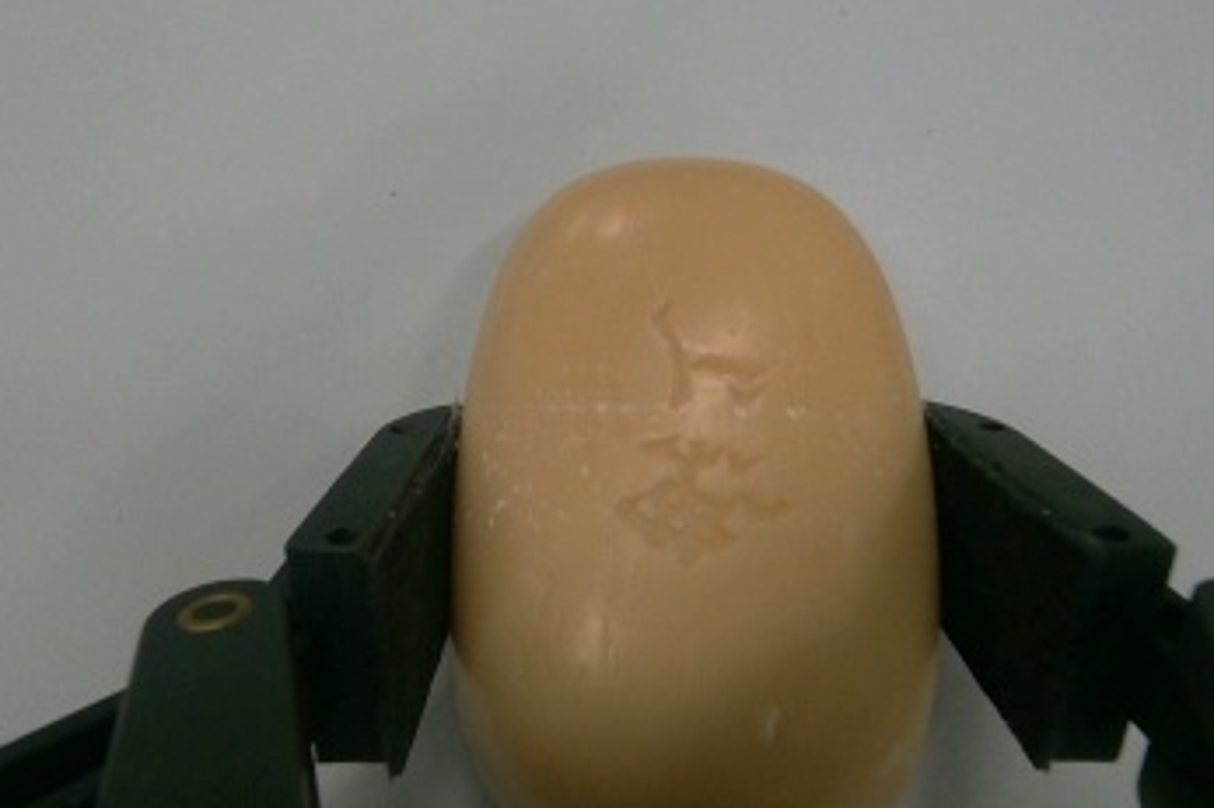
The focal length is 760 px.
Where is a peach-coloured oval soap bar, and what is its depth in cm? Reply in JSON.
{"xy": [694, 505], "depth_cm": 7.3}
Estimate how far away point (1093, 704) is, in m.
0.067
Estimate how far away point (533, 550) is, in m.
0.074
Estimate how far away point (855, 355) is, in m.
0.081
